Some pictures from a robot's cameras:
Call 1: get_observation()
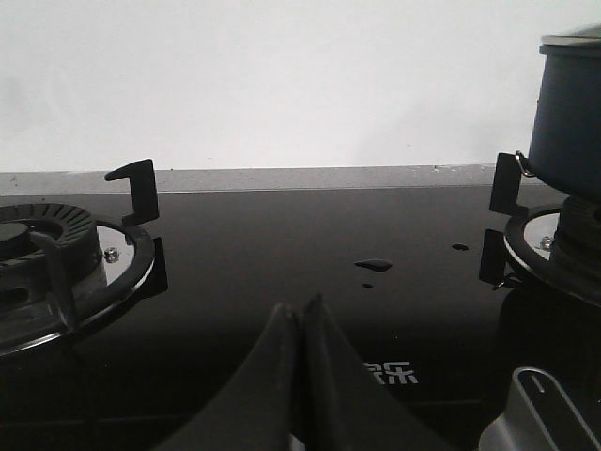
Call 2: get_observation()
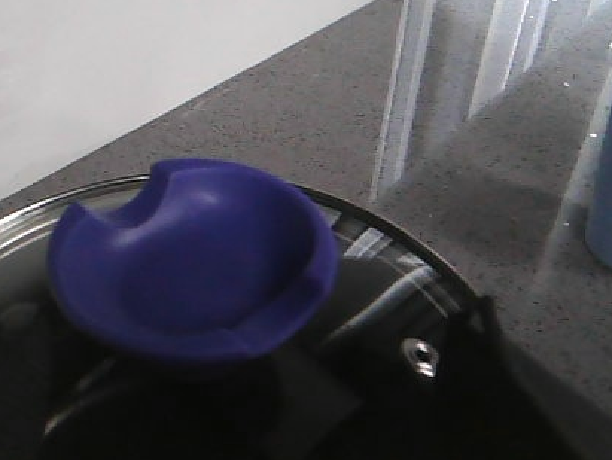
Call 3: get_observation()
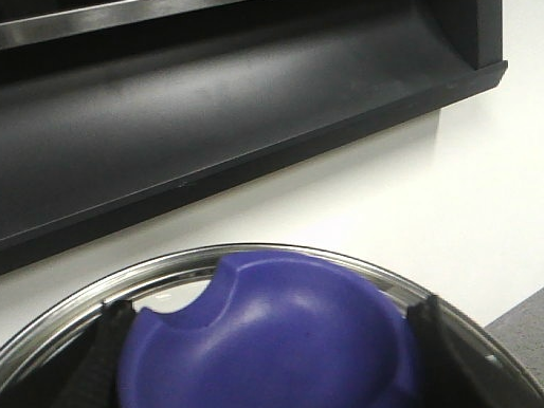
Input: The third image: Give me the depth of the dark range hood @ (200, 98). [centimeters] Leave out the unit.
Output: 36.6
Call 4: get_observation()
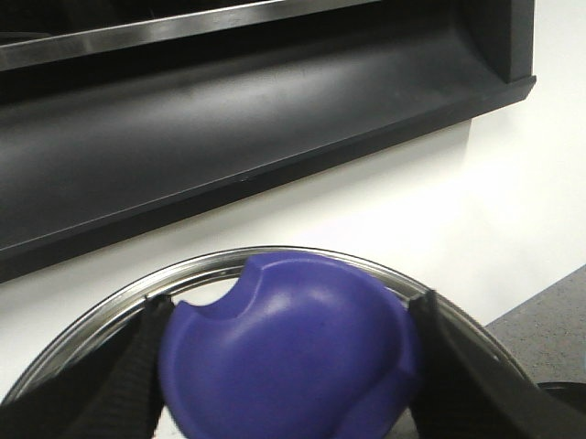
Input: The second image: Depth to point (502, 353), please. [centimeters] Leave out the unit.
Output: 9.3
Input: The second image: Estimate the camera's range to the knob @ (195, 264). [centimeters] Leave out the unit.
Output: 17.2
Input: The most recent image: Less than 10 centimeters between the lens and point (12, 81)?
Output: No.
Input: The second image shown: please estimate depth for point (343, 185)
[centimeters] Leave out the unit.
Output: 49.5
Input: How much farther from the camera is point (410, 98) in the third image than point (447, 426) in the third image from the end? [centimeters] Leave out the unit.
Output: 32.8
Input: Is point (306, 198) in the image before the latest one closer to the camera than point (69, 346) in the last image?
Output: No.
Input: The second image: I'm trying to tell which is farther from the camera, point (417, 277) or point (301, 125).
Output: point (301, 125)
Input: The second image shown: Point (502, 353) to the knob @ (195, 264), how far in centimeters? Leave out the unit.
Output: 9.3
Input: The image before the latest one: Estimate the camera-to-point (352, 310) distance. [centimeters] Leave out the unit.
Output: 10.4
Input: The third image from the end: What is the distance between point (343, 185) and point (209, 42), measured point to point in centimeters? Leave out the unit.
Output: 16.1
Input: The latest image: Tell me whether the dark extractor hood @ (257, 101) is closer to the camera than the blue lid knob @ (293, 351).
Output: No.
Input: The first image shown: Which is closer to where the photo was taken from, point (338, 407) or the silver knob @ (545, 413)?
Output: point (338, 407)
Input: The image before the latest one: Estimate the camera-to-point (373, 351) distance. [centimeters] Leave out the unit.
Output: 10.0
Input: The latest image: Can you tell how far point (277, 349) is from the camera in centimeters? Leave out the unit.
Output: 9.5
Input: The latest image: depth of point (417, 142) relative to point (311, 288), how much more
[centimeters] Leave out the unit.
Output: 39.4
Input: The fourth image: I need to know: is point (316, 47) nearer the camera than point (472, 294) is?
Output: Yes.
